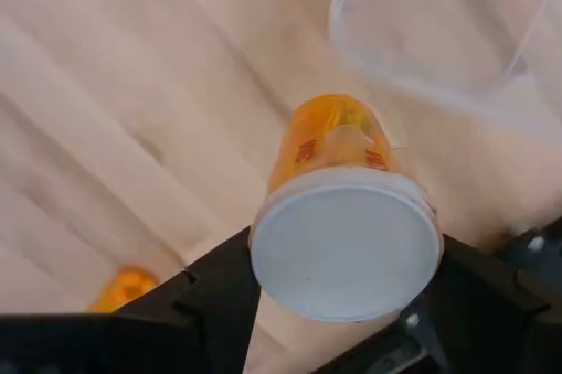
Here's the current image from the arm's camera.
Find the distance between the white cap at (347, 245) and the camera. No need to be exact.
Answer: approx. 9 cm
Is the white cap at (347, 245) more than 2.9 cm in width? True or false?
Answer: true
